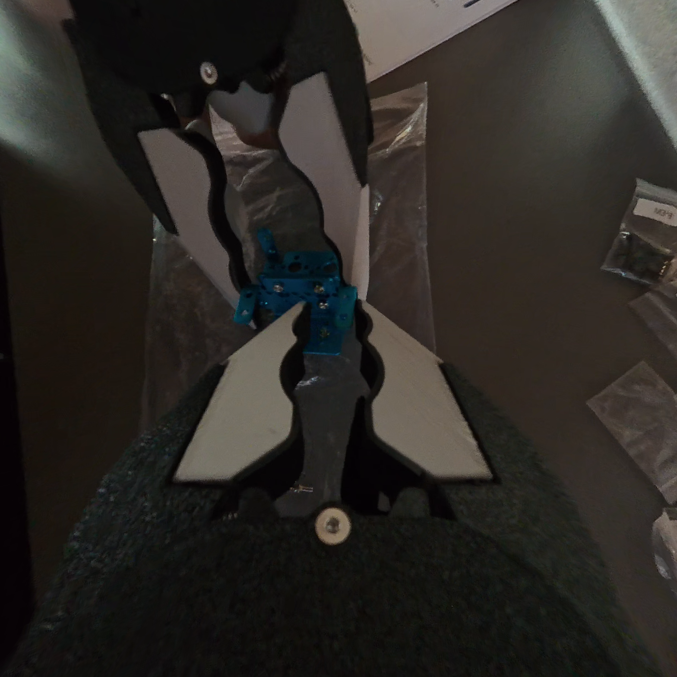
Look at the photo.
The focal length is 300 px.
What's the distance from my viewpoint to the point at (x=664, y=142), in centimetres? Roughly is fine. 18 centimetres
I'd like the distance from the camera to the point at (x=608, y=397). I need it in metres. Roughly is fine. 0.16 metres
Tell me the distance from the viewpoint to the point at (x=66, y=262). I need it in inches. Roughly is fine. 8 inches
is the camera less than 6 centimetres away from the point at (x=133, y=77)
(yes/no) no
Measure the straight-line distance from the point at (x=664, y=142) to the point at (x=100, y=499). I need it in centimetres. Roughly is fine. 30 centimetres
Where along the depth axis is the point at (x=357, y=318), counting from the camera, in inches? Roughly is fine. 5 inches
